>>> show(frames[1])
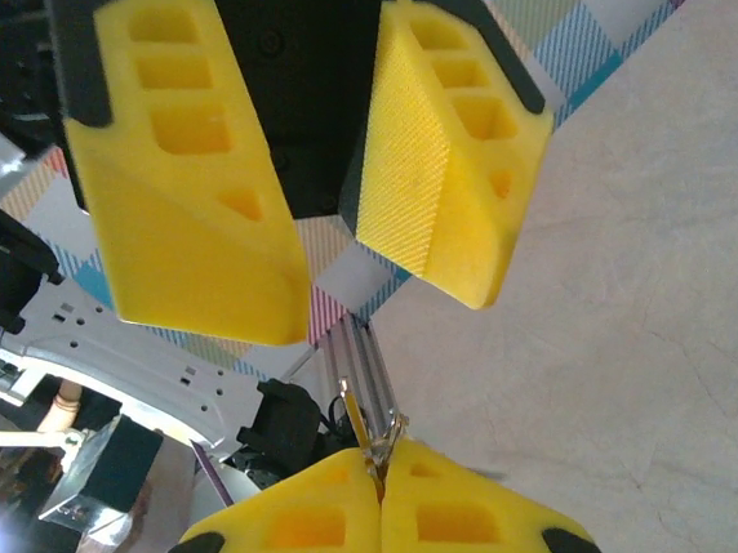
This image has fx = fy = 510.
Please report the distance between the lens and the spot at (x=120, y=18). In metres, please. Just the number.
0.08
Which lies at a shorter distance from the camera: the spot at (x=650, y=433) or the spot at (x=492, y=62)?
spot at (x=492, y=62)
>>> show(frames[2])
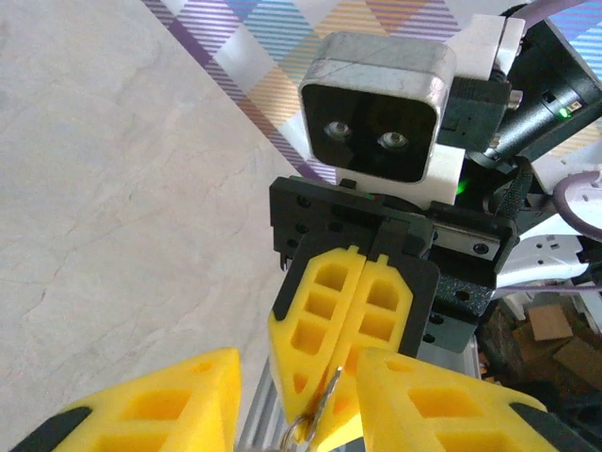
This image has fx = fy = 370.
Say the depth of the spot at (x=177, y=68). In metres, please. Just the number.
0.57
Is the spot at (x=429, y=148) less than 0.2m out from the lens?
yes
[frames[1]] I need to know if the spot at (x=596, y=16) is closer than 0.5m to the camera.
no
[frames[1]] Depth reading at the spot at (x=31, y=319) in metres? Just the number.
0.37
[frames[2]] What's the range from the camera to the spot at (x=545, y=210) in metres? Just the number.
0.26
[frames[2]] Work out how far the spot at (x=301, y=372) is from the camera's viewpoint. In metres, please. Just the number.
0.12
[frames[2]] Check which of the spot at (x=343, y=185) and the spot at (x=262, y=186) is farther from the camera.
spot at (x=262, y=186)
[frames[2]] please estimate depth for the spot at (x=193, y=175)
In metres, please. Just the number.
0.50
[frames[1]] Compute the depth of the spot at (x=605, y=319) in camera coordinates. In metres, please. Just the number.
0.41
